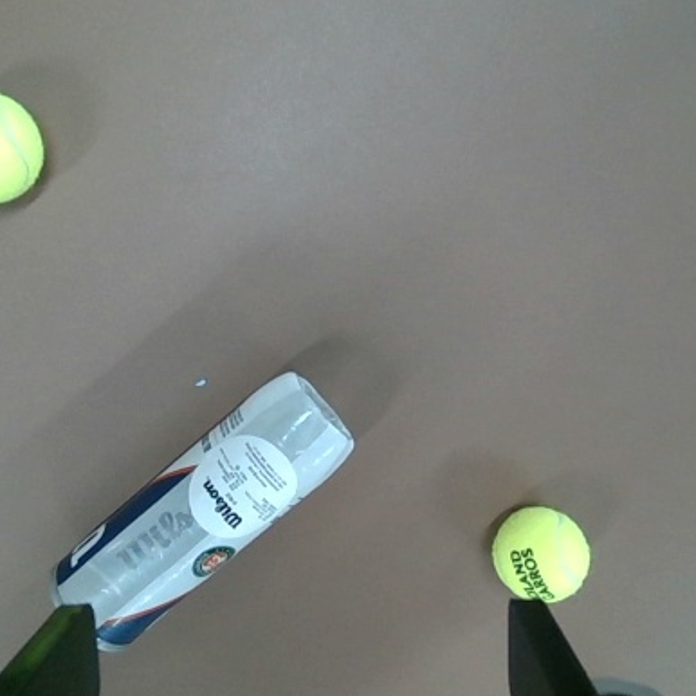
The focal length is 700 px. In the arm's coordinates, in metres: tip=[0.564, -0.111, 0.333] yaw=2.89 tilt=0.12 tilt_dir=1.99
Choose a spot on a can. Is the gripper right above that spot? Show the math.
Can: at (280, 446)
Spot straight below the gripper: (295, 347)
Error right in the picture ≈ -0.011 m
Error up in the picture ≈ -0.050 m
Picture right, in the arm's axes = (cos(yaw), sin(yaw)) = (cos(2.89), sin(2.89)) = (-0.969, 0.249)
Picture up, in the arm's axes = (-sin(yaw), cos(yaw)) = (-0.249, -0.969)
Move = error right × picture right + error up × picture up = -0.011 × (-0.969, 0.249) + (-0.050) × (-0.249, -0.969) = (0.023, 0.046) m
Goal = tip + move = (0.564, -0.111) + (0.023, 0.046) = (0.587, -0.065) m
Length of the move = √(0.023² + 0.046²) = 0.051 m
Lined up (within 0.02 m)? 0.051 ≥ 0.02, so no
